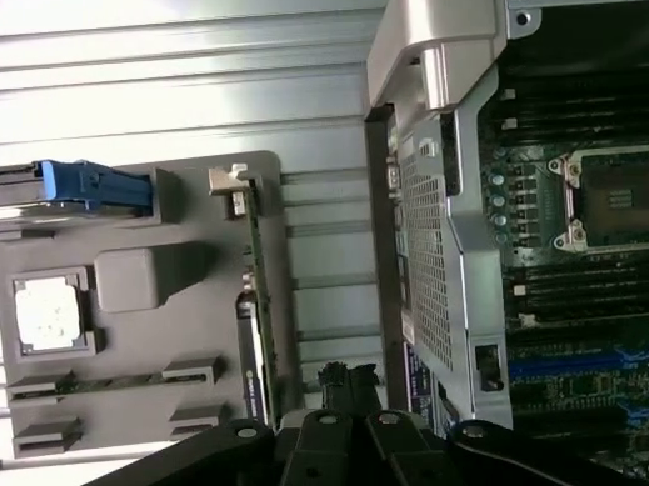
- Range to point (18, 66)?
- 37 centimeters.
- If I'm looking through this camera, how far away is point (539, 131)?
- 35 centimeters.
- Given 20 centimeters, is point (342, 14) nearer the camera than that? Yes or no?
- No.
- What's the depth of point (175, 369) in this frame?
- 35 centimeters.
- what is distance of point (199, 312) to the camera
- 37 centimeters.
